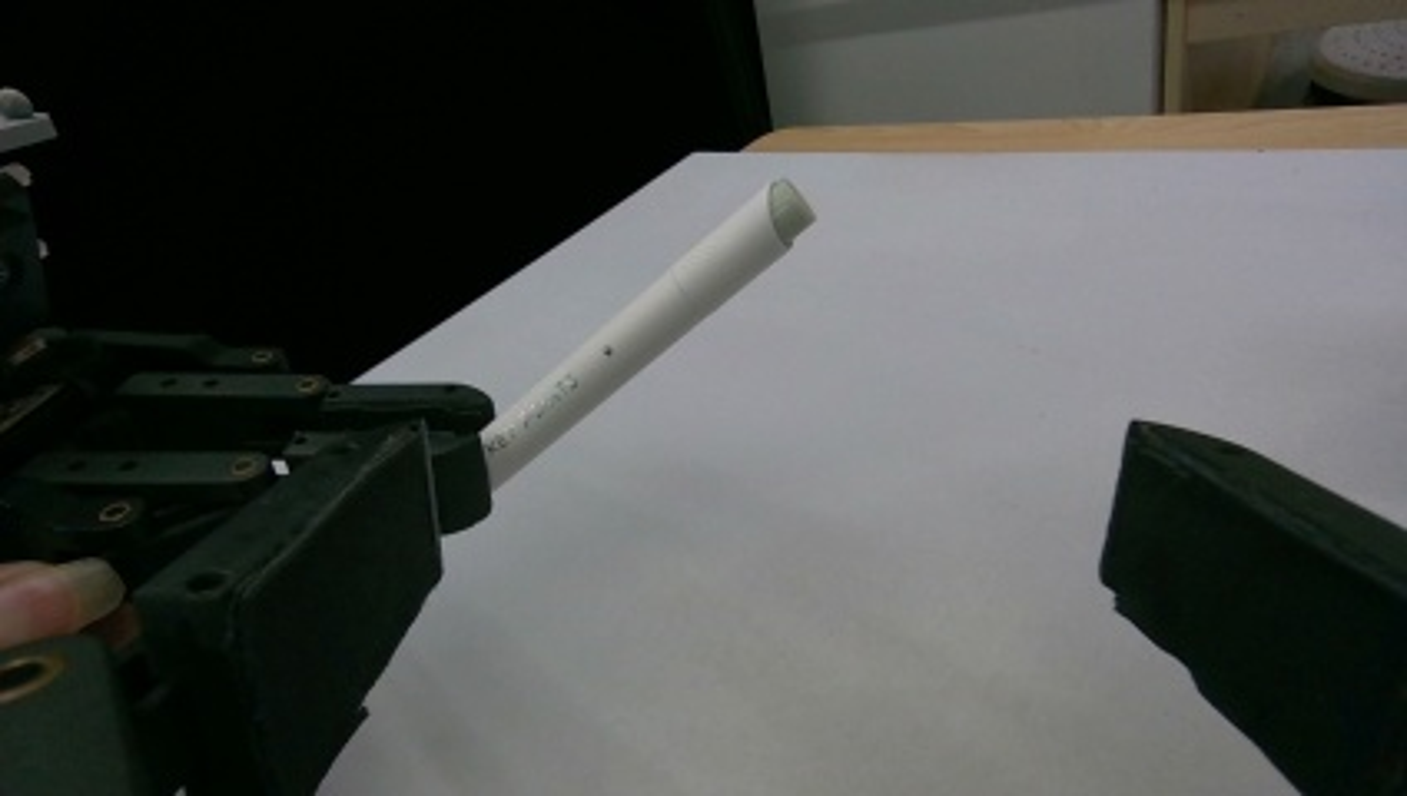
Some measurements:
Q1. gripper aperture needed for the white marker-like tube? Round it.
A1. 0.01 m

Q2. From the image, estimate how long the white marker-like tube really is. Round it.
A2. 0.09 m

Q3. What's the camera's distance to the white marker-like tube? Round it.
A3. 0.13 m

